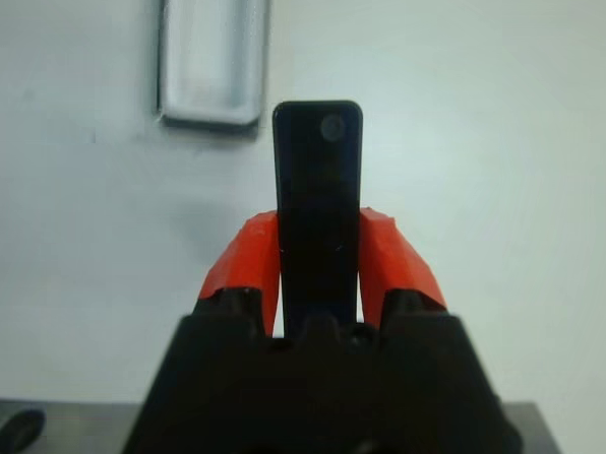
Query: Point to the white box, then give the depth in millimeters.
Result: (x=211, y=111), 145 mm
